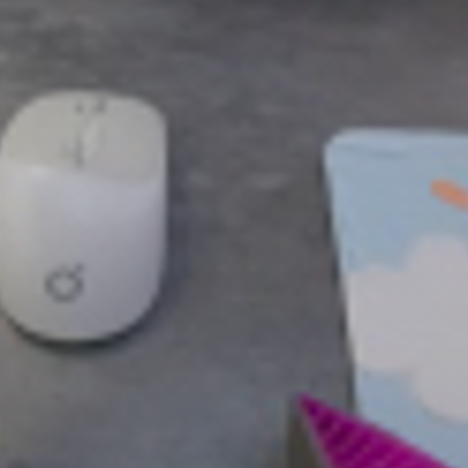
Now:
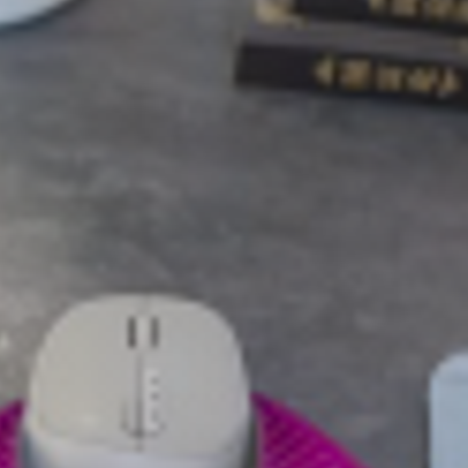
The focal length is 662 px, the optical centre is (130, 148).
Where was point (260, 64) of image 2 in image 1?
out of view
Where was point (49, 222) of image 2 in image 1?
out of view
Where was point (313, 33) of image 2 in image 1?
out of view
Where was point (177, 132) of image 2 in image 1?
out of view
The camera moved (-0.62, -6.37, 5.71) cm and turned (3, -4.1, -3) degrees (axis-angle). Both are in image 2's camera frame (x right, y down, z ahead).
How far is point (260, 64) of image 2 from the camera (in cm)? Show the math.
In image 1: out of view, so can't triangulate
Estimated depth ≈ 31.4 cm
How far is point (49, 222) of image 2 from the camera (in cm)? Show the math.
In image 1: out of view, so can't triangulate
Estimated depth ≈ 27.1 cm
